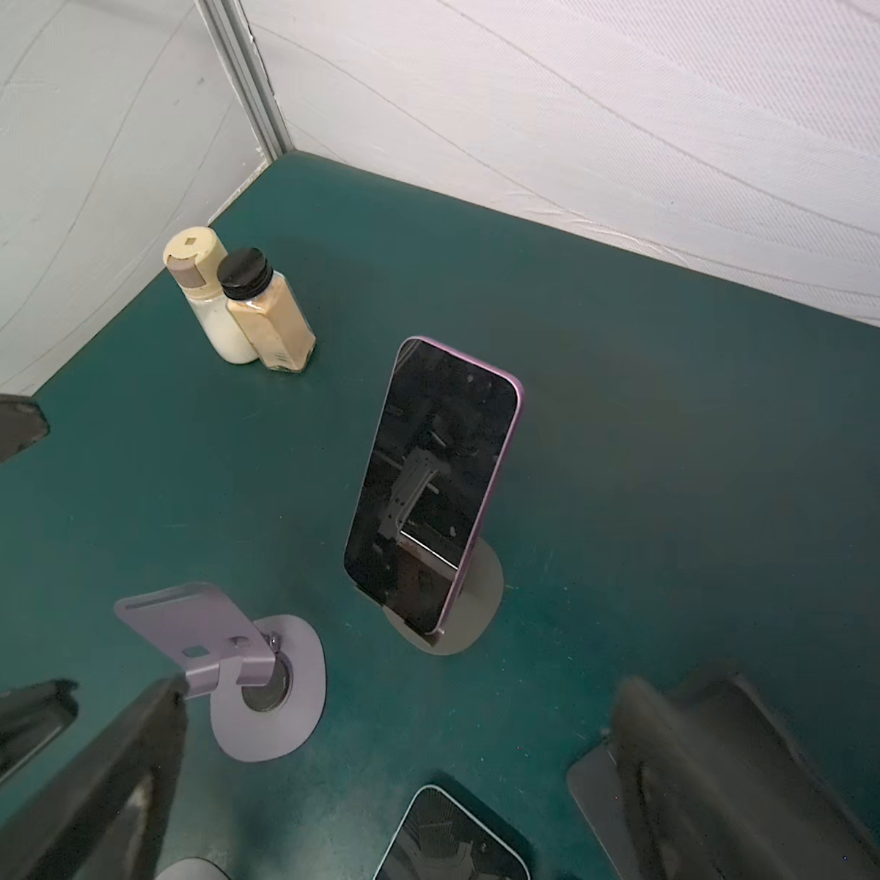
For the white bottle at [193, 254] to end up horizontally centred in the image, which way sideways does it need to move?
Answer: right
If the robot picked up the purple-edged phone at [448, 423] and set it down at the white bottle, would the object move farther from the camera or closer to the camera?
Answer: farther
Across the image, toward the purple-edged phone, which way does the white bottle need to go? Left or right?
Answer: right
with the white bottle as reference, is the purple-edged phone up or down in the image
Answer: down
